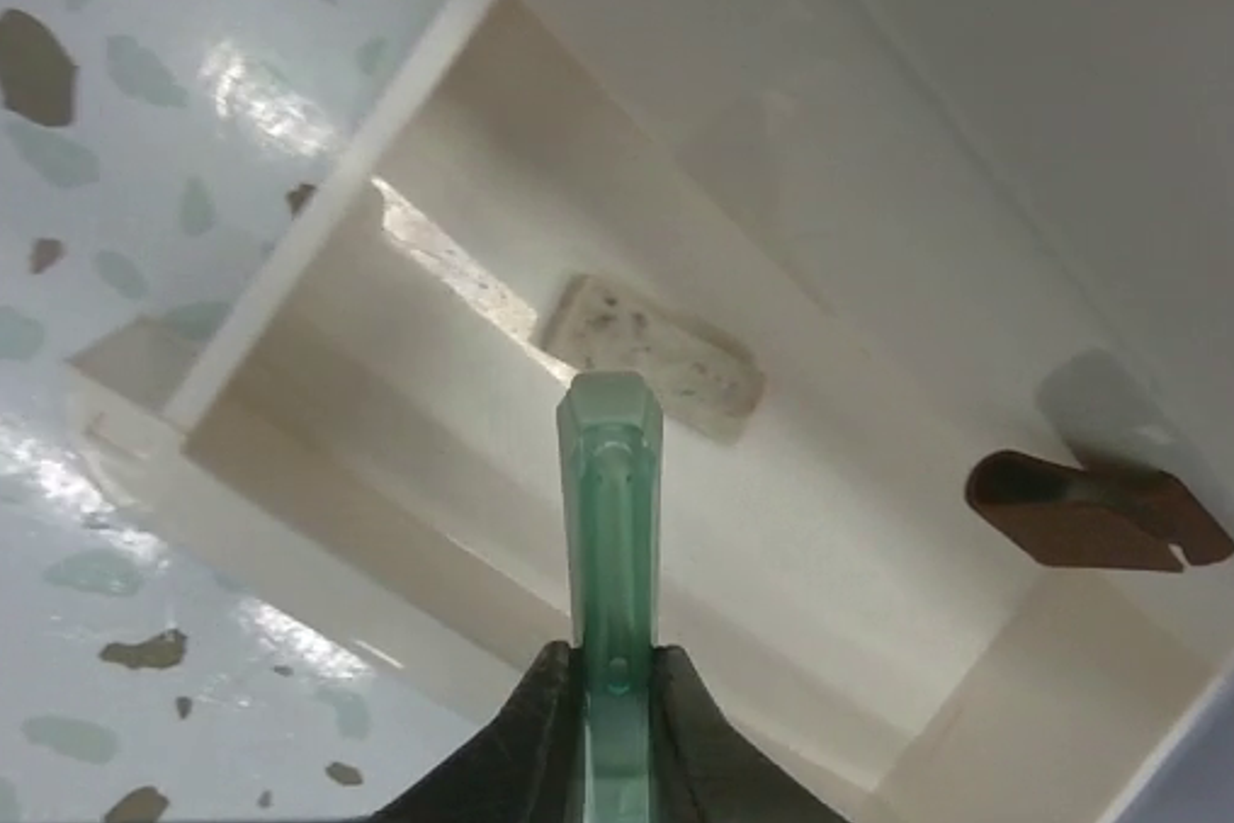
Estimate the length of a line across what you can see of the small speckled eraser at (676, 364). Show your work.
True size ≈ 5.5 cm
Endpoints: (557, 303), (756, 406)
Size in the image = √((756 - 557)² + (406 - 303)²) = 224 px
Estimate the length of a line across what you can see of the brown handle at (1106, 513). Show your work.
True size ≈ 3.6 cm
Endpoints: (971, 506), (1216, 520)
Size in the image = √((1216 - 971)² + (520 - 506)²) = 245 px
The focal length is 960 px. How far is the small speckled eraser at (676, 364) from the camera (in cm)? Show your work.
Depth = focal length · true size / size in the image = 960 · 5.5 / 224 = 23.6 cm
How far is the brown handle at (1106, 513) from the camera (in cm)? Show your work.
Depth = focal length · true size / size in the image = 960 · 3.6 / 245 = 14.1 cm
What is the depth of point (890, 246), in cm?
13.2
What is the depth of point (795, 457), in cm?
27.2
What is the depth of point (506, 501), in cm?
24.9
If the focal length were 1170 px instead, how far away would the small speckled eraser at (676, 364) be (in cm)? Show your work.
Depth = focal length · true size / size in the image = 1170 · 5.5 / 224 = 28.7 cm
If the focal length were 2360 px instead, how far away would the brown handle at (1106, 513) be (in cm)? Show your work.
Depth = focal length · true size / size in the image = 2360 · 3.6 / 245 = 34.7 cm
